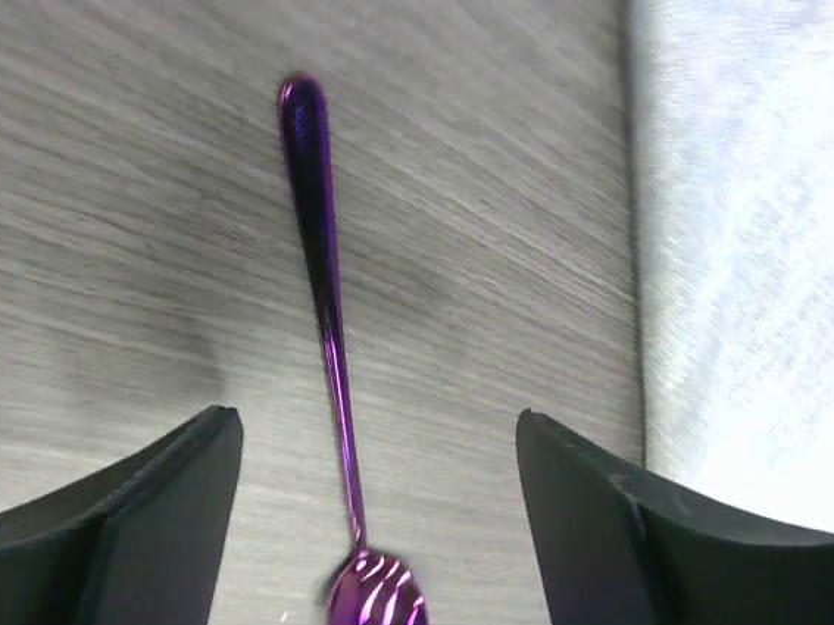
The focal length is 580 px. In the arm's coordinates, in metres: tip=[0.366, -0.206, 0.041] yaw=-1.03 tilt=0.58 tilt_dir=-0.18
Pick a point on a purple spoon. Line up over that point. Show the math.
Purple spoon: at (378, 618)
Spot straight below the gripper: (344, 383)
Gap right in the picture ≈ 0.005 m
Gap up in the picture ≈ -0.089 m
Picture right, in the arm's axes = (cos(yaw), sin(yaw)) = (cos(-1.03), sin(-1.03)) = (0.515, -0.857)
Picture up, in the arm's axes = (-sin(yaw), cos(yaw)) = (0.857, 0.515)
Move = gap right * picture right + gap up * picture up = 0.005 * (0.515, -0.857) + (-0.089) * (0.857, 0.515) = (-0.074, -0.050) m
New position = tip + move = (0.366, -0.206) + (-0.074, -0.050) = (0.292, -0.256) m
Distance to move = sqrt((-0.074)^2 + (-0.050)^2) = 0.089 m
Lined up already (within 0.02 m)? 0.089 >= 0.02, so no
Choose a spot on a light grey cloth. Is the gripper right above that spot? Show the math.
Light grey cloth: at (747, 87)
Spot straight below the gripper: (344, 383)
Gap right in the picture ≈ 0.135 m
Gap up in the picture ≈ 0.080 m
Picture right, in the arm's axes = (cos(yaw), sin(yaw)) = (cos(-1.03), sin(-1.03)) = (0.515, -0.857)
Picture up, in the arm's axes = (-sin(yaw), cos(yaw)) = (0.857, 0.515)
Move = gap right * picture right + gap up * picture up = 0.135 * (0.515, -0.857) + 0.080 * (0.857, 0.515) = (0.138, -0.074) m
New position = tip + move = (0.366, -0.206) + (0.138, -0.074) = (0.504, -0.280) m
Distance to move = sqrt(0.138^2 + (-0.074)^2) = 0.157 m
Lined up (within 0.02 m)? 0.157 >= 0.02, so no
